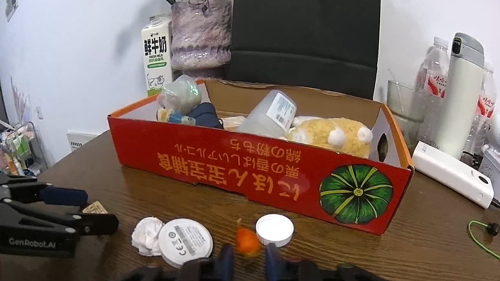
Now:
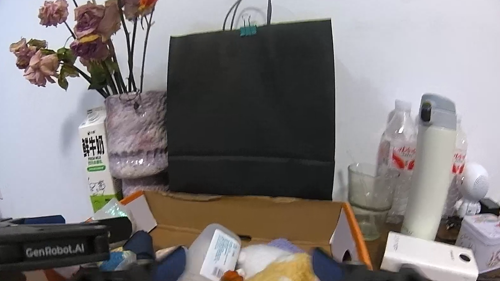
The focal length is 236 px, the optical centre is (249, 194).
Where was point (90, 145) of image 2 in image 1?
[152, 45]
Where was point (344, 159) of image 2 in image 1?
[385, 76]
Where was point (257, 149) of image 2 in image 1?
[312, 50]
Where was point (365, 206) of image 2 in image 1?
[401, 114]
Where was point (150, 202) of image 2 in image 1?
[209, 89]
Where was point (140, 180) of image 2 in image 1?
[201, 72]
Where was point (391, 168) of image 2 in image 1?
[426, 92]
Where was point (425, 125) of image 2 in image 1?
[455, 56]
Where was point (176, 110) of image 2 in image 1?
[241, 14]
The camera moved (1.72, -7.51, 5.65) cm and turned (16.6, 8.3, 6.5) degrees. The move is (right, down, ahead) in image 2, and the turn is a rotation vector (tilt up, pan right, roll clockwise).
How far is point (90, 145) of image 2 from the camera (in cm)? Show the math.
Same point in image 1: (152, 45)
Lens distortion: too large to triangulate
Depth ≈ 39.4 cm
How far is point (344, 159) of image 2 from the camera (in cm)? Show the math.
Same point in image 1: (385, 76)
Lens distortion: too large to triangulate
Depth ≈ 41.8 cm
